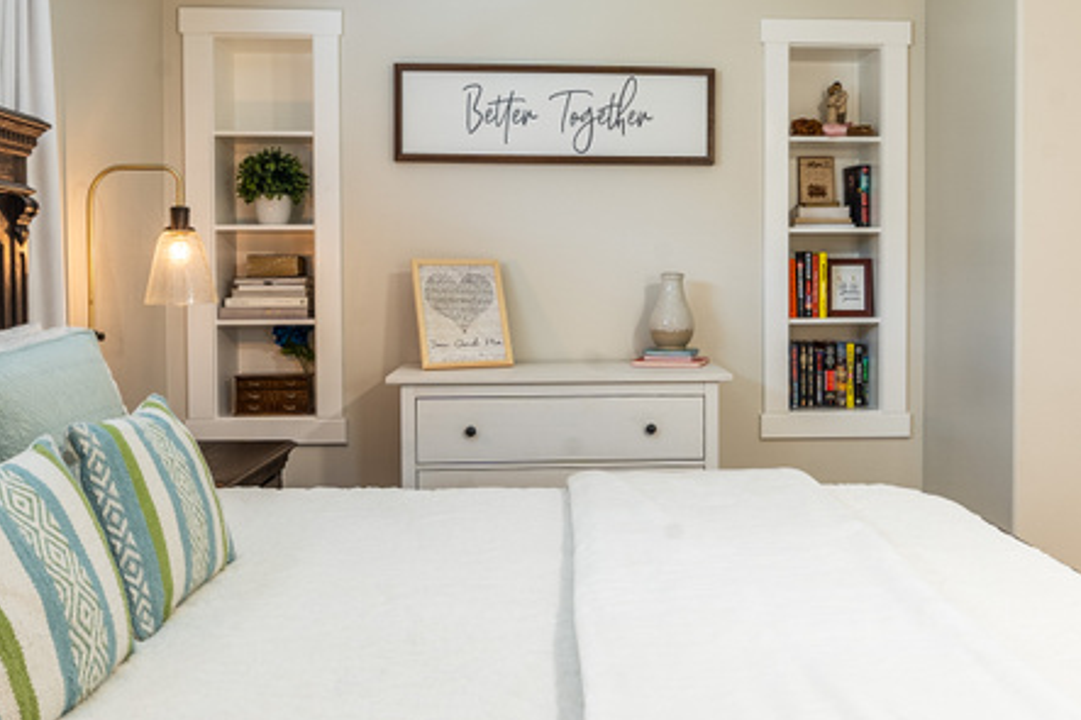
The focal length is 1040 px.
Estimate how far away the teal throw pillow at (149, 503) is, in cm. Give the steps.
Edge pixels: (77, 423), (151, 636)
Actual size ≈ 32.5 cm
Apparent size = sqrt((151 - 77)^2 + (636 - 423)^2) = 225 px
Depth = focal length * actual size / apparent size = 1040 * 32.5 / 225 = 150.2 cm
